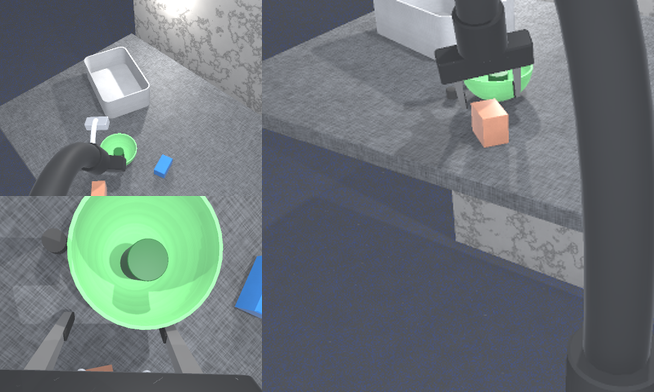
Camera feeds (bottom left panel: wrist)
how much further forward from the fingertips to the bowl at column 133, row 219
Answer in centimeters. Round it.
4 cm.
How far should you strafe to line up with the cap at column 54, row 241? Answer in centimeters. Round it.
5 cm left.
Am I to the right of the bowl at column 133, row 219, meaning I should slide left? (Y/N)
N.
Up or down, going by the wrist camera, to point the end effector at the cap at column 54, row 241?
Up.
